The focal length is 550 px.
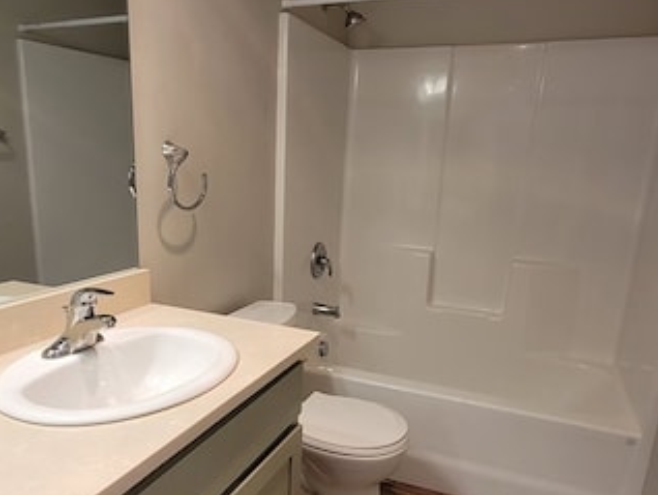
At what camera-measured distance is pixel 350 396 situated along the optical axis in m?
2.20

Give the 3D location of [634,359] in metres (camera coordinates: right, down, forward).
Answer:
(1.21, 0.46, 2.24)

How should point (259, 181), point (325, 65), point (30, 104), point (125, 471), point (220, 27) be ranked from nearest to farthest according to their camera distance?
point (125, 471), point (30, 104), point (220, 27), point (259, 181), point (325, 65)

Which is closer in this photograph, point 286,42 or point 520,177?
point 286,42

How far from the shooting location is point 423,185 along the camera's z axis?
2.86 meters

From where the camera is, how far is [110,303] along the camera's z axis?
4.67ft

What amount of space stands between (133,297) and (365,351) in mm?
1635

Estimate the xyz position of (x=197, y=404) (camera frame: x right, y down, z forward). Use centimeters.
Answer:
(-23, 28, 91)

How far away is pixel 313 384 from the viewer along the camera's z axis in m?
2.23

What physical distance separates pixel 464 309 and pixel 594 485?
3.45ft

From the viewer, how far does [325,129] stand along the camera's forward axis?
2696 mm

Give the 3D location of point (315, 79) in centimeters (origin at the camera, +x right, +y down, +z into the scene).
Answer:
(-7, -72, 250)

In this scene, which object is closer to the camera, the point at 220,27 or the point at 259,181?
the point at 220,27

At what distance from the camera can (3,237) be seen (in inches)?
45.9

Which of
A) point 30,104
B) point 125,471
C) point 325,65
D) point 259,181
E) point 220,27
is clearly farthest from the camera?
point 325,65

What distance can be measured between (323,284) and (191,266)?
1.10 m

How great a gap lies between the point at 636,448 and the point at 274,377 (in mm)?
1447

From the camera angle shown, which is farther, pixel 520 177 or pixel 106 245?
pixel 520 177

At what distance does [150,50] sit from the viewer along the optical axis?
1532 mm

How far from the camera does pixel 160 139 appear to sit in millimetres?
1588

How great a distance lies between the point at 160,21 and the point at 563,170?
1.89 m

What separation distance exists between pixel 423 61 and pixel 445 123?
31 cm

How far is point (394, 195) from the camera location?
9.58ft
